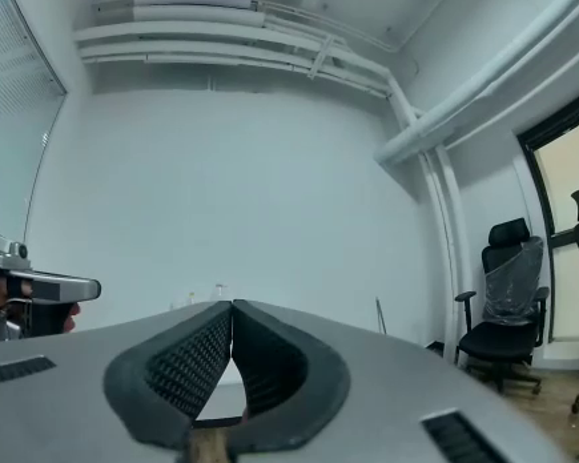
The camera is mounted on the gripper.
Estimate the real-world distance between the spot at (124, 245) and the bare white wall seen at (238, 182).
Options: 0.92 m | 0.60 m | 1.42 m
0.92 m
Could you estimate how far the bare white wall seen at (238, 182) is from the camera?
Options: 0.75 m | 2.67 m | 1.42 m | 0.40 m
1.42 m
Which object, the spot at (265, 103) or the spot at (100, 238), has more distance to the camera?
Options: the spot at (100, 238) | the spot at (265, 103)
the spot at (265, 103)
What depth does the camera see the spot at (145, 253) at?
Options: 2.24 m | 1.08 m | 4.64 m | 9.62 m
1.08 m
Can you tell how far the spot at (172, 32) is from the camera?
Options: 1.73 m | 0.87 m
0.87 m
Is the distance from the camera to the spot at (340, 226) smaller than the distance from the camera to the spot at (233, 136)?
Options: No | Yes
No
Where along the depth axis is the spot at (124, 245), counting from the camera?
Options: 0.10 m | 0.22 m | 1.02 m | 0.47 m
1.02 m
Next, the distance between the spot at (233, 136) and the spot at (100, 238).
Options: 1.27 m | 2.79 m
1.27 m
